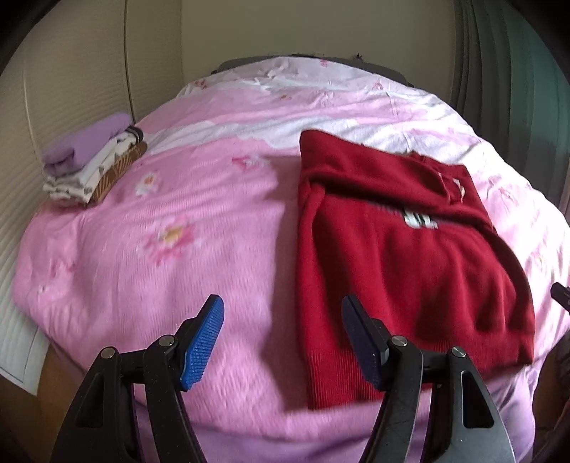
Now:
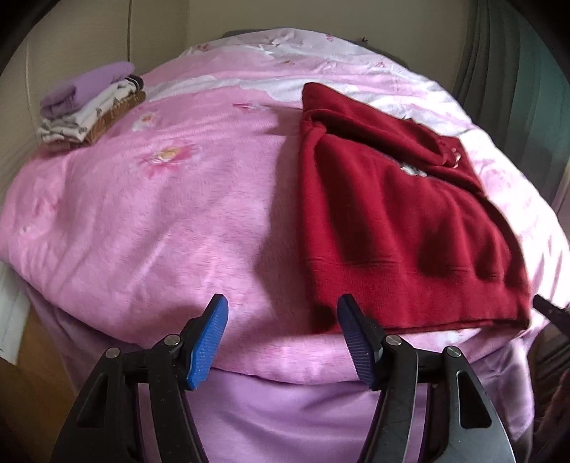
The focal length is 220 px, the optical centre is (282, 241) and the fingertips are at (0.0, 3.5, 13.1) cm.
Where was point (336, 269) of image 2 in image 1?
[333, 360]
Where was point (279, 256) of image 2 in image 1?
[281, 345]
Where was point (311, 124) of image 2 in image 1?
[309, 189]
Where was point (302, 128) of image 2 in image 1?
[301, 194]
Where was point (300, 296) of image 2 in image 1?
[300, 380]
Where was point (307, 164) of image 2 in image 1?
[304, 249]
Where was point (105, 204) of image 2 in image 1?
[119, 288]
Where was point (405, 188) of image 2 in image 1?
[406, 251]
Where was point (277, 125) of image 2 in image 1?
[277, 186]
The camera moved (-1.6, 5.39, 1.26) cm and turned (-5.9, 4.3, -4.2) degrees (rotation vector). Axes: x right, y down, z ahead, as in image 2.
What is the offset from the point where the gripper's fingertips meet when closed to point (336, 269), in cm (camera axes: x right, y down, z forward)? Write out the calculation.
Same point in image 1: (333, 360)
Lens distortion: too large to triangulate
Estimated depth ≈ 13.7 cm
Right of the camera = (x - centre x) × depth / focal length = (336 - 282) × 13.7 / 220 = 3.4 cm
Down from the camera = (y - centre y) × depth / focal length = (269 - 241) × 13.7 / 220 = 1.7 cm
Offset = (right, down, depth) - fingertips = (3.4, 1.7, 13.7) - (0.0, 3.5, 13.1) = (3.4, -1.8, 0.6) cm
Would the fingertips close on that exact spot? maybe
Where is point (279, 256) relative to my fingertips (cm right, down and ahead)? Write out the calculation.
Same point in image 1: (281, 345)
Lens distortion: too large to triangulate
Estimated depth ≈ 14.9 cm
Right of the camera = (x - centre x) × depth / focal length = (279 - 282) × 14.9 / 220 = -0.2 cm
Down from the camera = (y - centre y) × depth / focal length = (256 - 241) × 14.9 / 220 = 1.0 cm
Offset = (right, down, depth) - fingertips = (-0.2, 1.0, 14.9) - (0.0, 3.5, 13.1) = (-0.2, -2.5, 1.8) cm
Would the fingertips close on that exact spot? no
